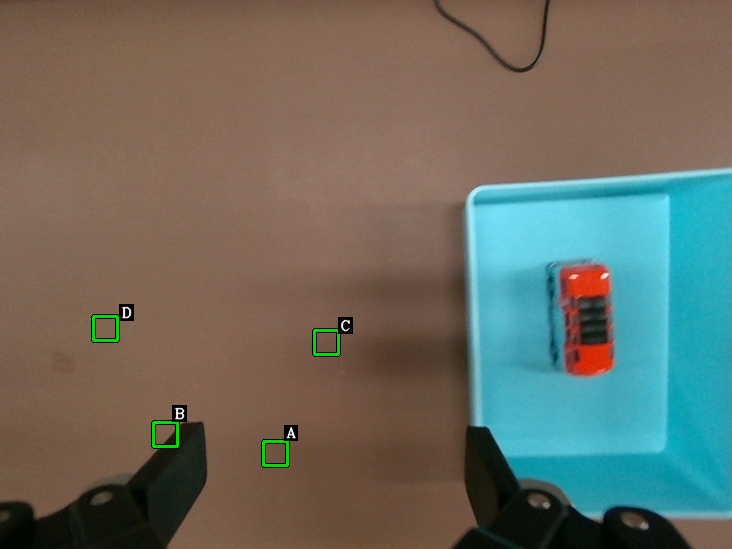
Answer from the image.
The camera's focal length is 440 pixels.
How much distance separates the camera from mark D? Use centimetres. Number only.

53.3

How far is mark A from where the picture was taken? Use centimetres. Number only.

53.8

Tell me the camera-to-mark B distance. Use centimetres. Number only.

54.4

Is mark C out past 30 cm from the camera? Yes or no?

yes

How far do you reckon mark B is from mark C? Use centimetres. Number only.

23.6

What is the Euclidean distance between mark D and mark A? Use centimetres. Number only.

25.5

